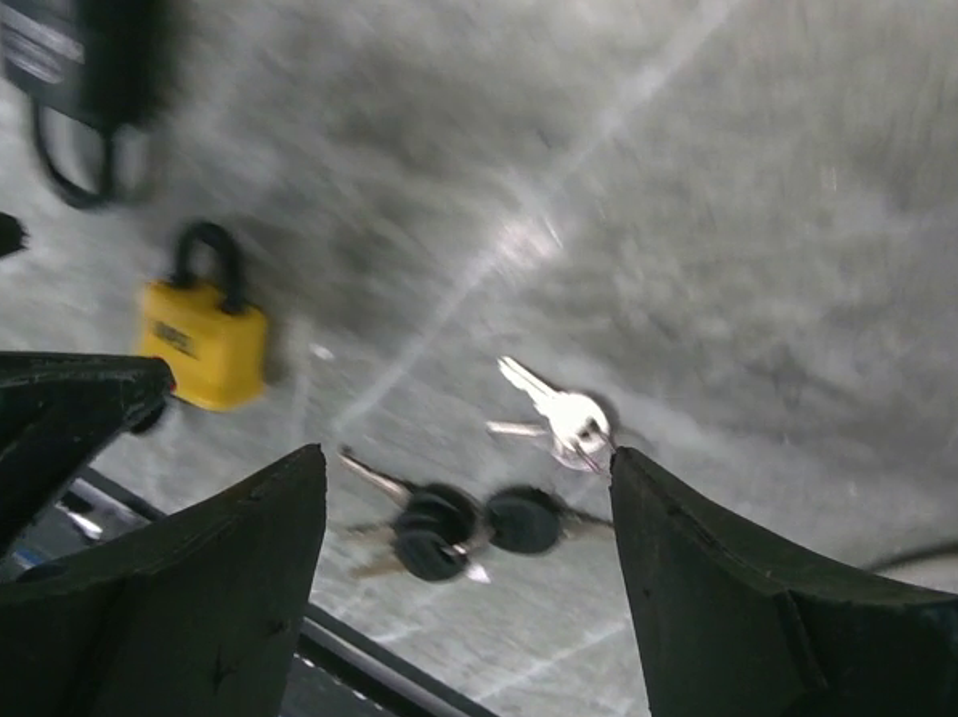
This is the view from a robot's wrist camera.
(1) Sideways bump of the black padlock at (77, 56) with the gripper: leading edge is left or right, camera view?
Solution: left
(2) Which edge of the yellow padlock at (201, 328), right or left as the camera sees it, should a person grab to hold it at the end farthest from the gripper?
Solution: left
